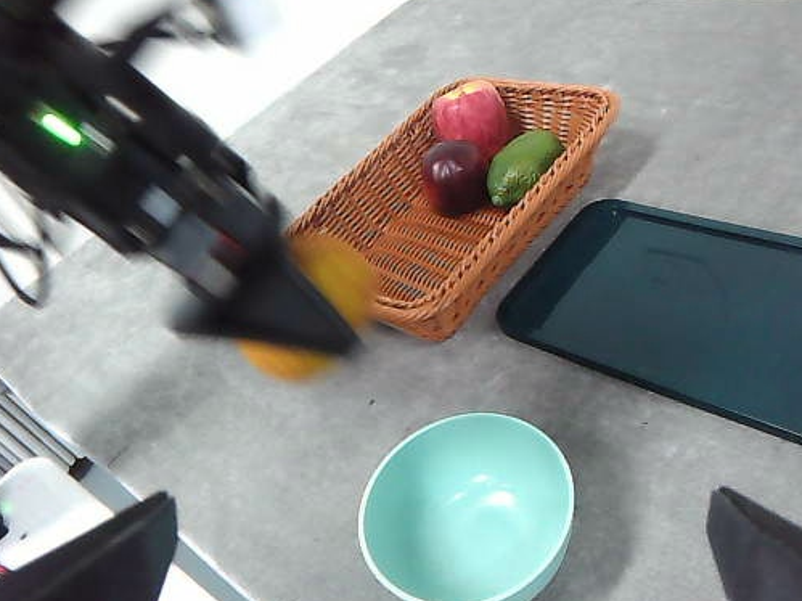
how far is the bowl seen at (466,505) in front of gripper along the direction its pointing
27.3 centimetres
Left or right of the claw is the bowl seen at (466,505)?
Right
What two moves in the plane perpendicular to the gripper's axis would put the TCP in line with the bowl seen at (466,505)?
1.5 centimetres right, 18.4 centimetres down
